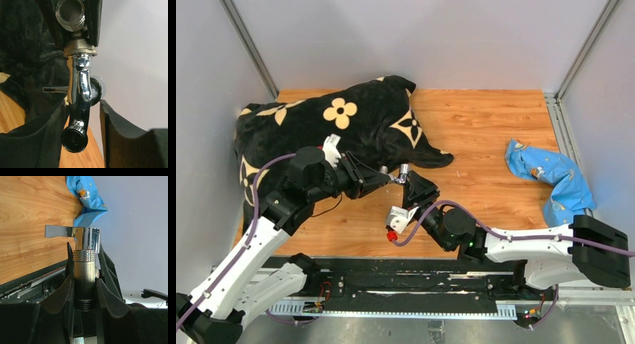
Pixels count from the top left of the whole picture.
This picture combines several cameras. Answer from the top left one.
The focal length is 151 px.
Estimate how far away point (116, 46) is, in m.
0.660
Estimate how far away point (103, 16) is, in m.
0.653
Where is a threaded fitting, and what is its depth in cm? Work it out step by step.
Position in the image: (70, 12)
Edges: (55, 15), (84, 15)
Apparent size = 84 − 55 = 29 px
Actual size ≈ 1.8 cm
Depth = focal length × actual size / apparent size = 151 × 1.8 / 29 = 9.4 cm
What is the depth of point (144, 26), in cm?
61.9
